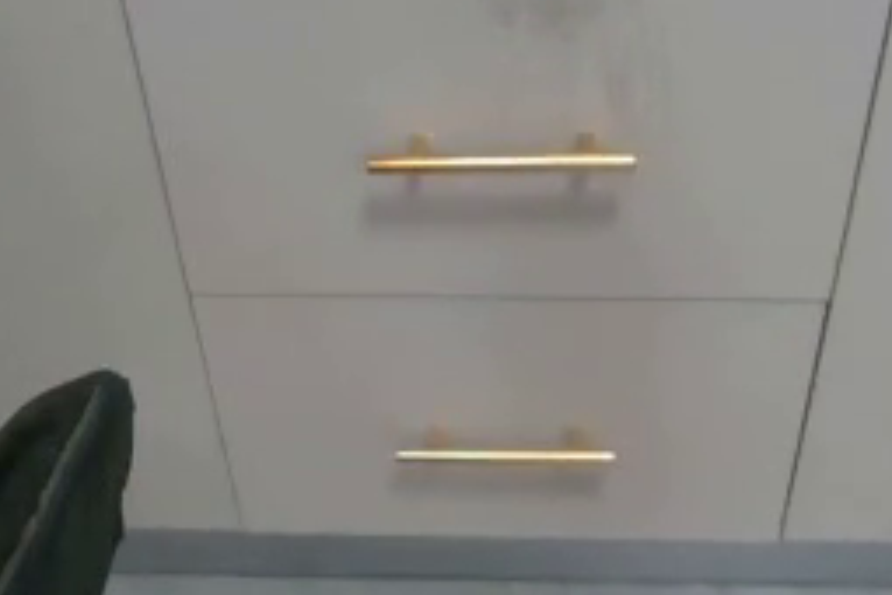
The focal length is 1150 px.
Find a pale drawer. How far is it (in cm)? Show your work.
Location: (344, 376)
Opposite edges: (220, 415), (798, 421)
Size in the image = √((798 - 220)² + (421 - 415)²) = 578 px
Real size ≈ 41.4 cm
Depth = focal length · real size / size in the image = 1150 · 41.4 / 578 = 82.4 cm
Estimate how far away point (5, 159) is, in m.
0.69
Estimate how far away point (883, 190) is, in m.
0.69
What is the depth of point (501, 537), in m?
0.95
